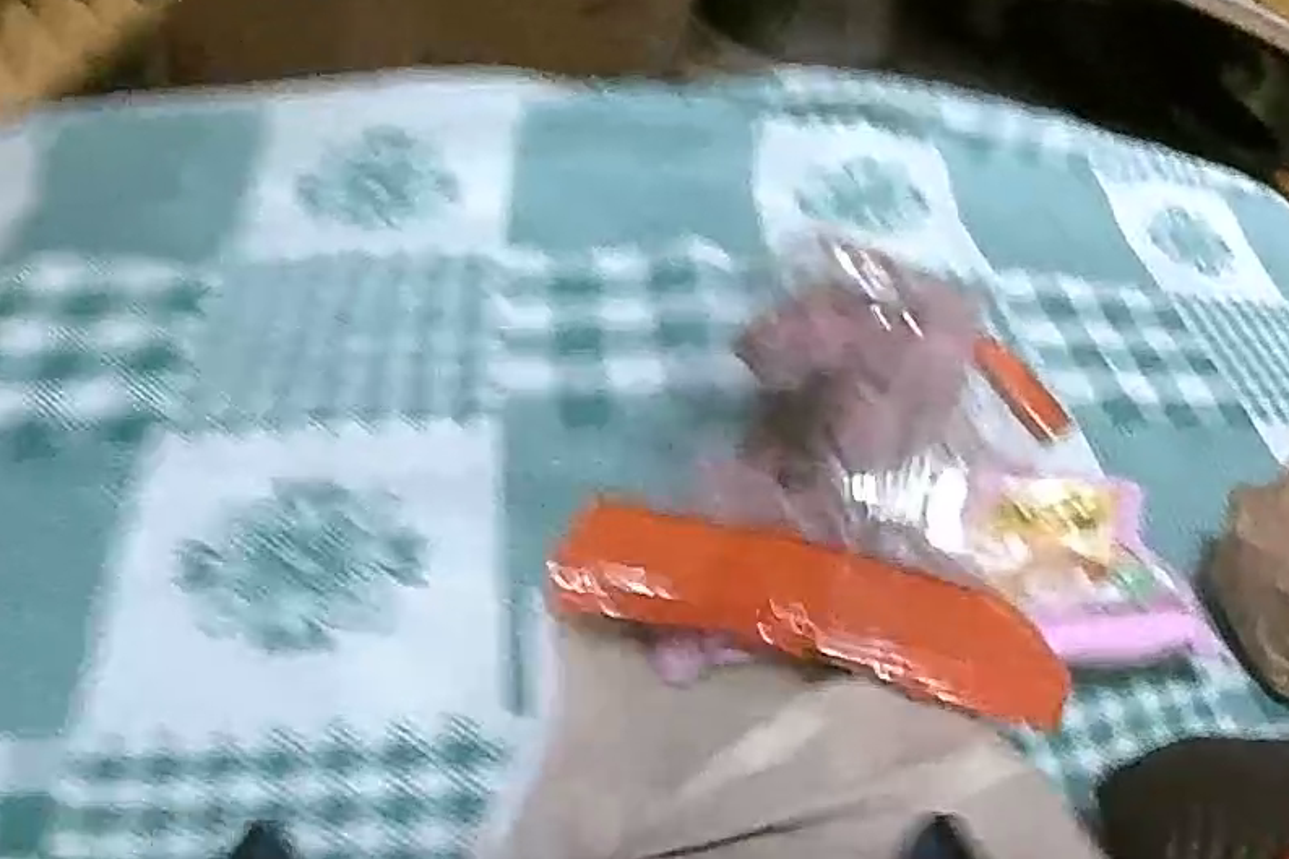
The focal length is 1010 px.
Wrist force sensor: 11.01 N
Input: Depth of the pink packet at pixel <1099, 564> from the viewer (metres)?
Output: 0.202
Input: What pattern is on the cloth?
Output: It has a patchwork of checks, stripes and leafy or floral motifs.
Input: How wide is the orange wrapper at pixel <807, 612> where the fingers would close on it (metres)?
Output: 0.019
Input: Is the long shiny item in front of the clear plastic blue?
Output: No, the long shiny item is orange.
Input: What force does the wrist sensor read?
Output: 11.01 N
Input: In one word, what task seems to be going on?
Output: Sorting
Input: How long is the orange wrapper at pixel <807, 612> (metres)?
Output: 0.086
